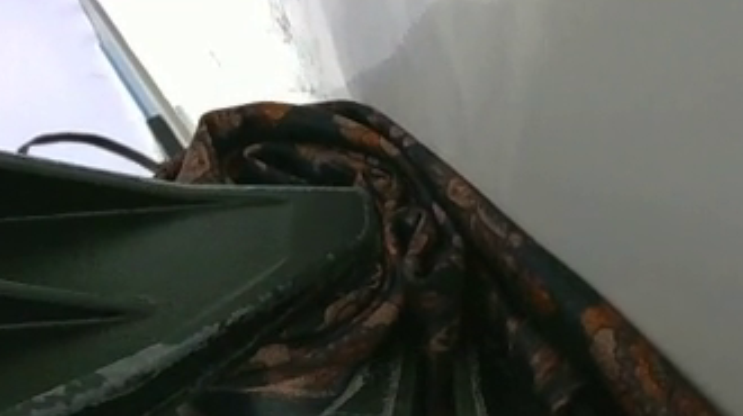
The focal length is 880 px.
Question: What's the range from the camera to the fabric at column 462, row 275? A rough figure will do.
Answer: 12 centimetres.

